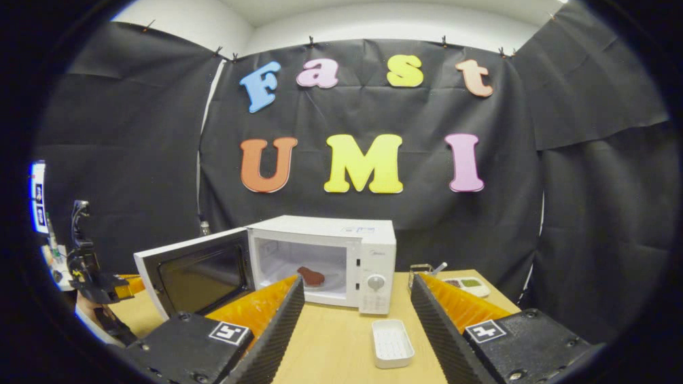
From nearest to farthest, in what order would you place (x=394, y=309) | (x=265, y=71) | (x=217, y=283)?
(x=217, y=283)
(x=394, y=309)
(x=265, y=71)

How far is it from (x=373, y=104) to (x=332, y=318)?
3.356 ft

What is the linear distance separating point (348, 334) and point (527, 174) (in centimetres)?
105.8

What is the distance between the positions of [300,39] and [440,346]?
1.578 meters

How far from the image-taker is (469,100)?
86.4cm

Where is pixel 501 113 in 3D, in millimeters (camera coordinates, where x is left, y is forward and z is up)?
(-795, 801, 449)

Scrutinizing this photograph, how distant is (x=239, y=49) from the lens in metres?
1.045

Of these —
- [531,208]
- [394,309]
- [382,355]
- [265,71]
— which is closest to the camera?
[382,355]

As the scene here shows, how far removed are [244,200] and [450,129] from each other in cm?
110.0

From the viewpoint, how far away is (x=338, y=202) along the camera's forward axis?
3.261ft

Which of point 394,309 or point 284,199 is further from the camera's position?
point 284,199

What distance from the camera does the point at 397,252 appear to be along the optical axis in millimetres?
938

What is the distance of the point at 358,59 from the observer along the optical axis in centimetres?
99.6

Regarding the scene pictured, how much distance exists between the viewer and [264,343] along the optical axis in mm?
65

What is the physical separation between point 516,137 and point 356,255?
98.8 cm

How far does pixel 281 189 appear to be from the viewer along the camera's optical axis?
1.047 m

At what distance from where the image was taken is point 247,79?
1049 millimetres

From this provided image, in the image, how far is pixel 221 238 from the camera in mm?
490

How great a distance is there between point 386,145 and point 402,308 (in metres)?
0.767

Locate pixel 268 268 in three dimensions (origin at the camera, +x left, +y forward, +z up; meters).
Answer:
(0.255, 0.677, -0.299)

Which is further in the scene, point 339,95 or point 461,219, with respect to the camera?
point 339,95

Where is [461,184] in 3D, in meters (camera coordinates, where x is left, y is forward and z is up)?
(-0.538, 0.872, 0.039)

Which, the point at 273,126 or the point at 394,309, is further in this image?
the point at 273,126
